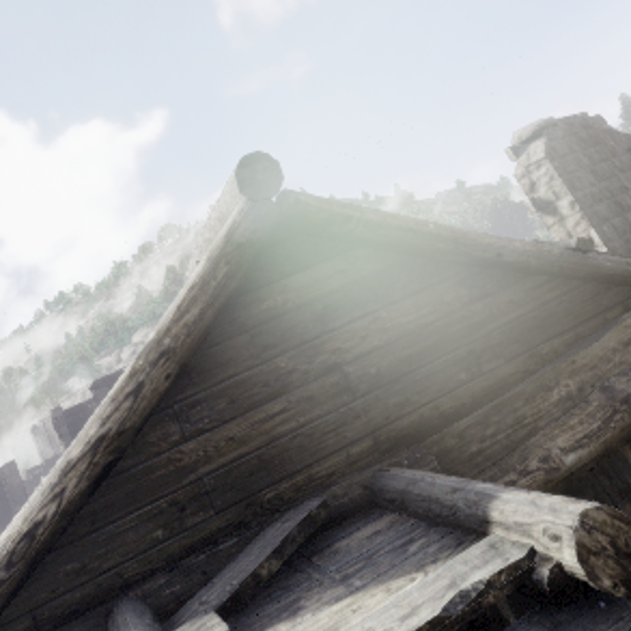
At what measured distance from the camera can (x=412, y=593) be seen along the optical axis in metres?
4.27

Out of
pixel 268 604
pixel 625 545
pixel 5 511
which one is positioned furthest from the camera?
pixel 5 511

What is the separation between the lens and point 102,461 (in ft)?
17.7

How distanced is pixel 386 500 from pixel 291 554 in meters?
0.84

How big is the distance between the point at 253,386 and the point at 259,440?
43cm

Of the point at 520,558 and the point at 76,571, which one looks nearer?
the point at 520,558

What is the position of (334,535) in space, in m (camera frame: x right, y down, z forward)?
(0.09, 1.61, 5.69)

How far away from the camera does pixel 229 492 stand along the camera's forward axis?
5.84 m

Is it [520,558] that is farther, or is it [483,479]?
[483,479]

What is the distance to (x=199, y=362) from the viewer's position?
232 inches

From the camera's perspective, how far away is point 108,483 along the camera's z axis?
552 cm

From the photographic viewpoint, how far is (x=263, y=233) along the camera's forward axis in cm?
605

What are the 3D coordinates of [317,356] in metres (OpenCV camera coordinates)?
(-0.03, 0.32, 6.26)

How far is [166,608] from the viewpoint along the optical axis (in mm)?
5371

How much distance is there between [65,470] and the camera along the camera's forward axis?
5.32 meters

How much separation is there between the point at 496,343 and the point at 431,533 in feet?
7.76

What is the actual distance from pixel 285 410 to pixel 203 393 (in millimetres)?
719

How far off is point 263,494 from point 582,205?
775 centimetres

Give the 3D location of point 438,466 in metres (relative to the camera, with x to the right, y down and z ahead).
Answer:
(0.96, 1.19, 6.27)

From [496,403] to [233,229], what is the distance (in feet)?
9.28

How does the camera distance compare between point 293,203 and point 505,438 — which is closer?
point 293,203

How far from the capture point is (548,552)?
13.7 feet

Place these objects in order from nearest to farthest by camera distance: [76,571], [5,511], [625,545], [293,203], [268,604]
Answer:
1. [625,545]
2. [268,604]
3. [76,571]
4. [293,203]
5. [5,511]
